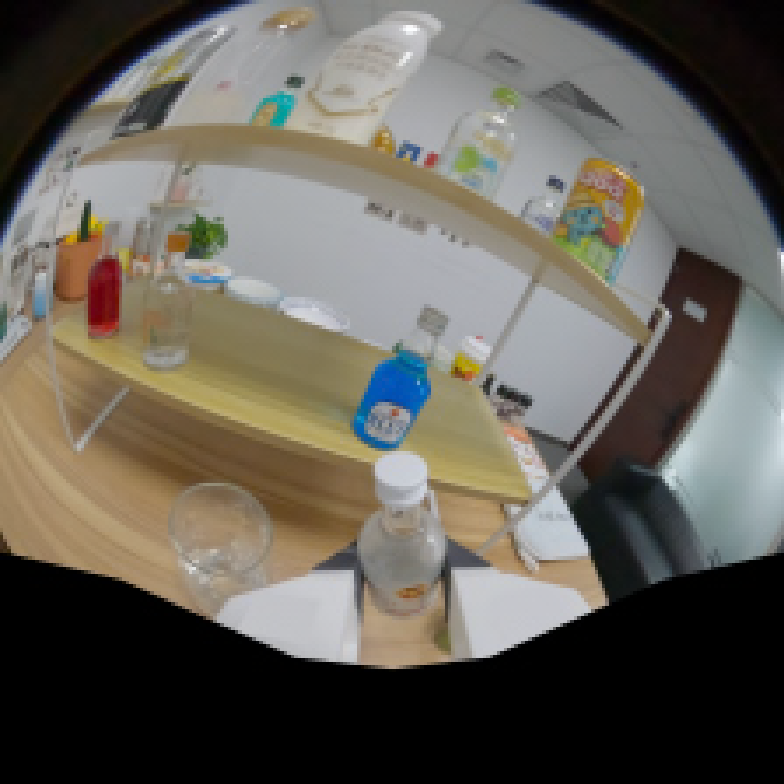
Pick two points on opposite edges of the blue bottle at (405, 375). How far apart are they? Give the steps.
Actual size ~ 9.7 cm
Edges: (371, 445), (437, 314)
Size in the image = sqrt((437 - 371)**2 + (445 - 314)**2) = 147 px
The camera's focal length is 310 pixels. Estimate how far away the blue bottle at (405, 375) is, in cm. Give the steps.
Distance = focal length * actual size / size in the image = 310 * 9.7 / 147 = 20.5 cm
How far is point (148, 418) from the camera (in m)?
0.304
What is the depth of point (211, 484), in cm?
15.2
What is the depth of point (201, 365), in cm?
20.1
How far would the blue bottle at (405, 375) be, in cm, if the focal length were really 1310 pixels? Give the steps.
Distance = focal length * actual size / size in the image = 1310 * 9.7 / 147 = 86.4 cm
